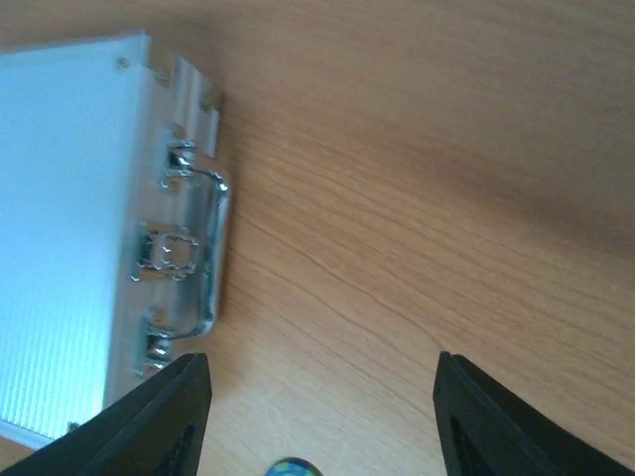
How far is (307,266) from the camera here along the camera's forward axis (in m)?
0.210

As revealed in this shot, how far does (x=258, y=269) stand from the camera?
0.221 m

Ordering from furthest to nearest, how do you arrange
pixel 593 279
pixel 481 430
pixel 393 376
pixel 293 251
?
pixel 293 251, pixel 393 376, pixel 593 279, pixel 481 430

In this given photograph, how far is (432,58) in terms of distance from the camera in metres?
0.195

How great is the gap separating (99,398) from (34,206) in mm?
104

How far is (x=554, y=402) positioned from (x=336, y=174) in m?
0.145

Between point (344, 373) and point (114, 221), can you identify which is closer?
point (114, 221)

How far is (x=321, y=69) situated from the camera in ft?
0.709

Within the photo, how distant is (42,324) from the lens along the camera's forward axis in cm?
19.0

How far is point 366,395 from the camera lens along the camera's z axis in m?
0.194

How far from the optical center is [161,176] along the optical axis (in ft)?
0.624

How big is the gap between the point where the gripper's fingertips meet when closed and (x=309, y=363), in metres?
0.116

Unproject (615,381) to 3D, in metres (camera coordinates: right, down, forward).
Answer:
(0.122, 0.059, 0.158)

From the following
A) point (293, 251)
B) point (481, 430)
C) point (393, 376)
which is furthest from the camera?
point (293, 251)

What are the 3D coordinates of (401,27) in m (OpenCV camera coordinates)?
(0.043, -0.110, 0.201)

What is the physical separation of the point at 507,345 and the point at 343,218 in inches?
3.85

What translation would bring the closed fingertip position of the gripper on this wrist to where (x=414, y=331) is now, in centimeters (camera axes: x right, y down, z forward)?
(4.6, 1.2, 9.3)

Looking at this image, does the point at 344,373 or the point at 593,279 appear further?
the point at 344,373

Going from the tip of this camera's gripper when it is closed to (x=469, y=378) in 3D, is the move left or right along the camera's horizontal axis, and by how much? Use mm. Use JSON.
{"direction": "right", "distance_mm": 29}

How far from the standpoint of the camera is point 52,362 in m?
0.186

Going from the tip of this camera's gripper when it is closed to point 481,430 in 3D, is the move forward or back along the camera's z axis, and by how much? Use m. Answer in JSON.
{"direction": "back", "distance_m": 0.023}

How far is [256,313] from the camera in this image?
21.9 cm

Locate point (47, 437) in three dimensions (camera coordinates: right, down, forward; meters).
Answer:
(-0.129, 0.095, 0.183)

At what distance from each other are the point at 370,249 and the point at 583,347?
102mm

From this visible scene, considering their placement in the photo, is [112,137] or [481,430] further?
[112,137]

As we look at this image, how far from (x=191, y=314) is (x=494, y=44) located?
0.677ft

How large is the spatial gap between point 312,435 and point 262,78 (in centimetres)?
20.2
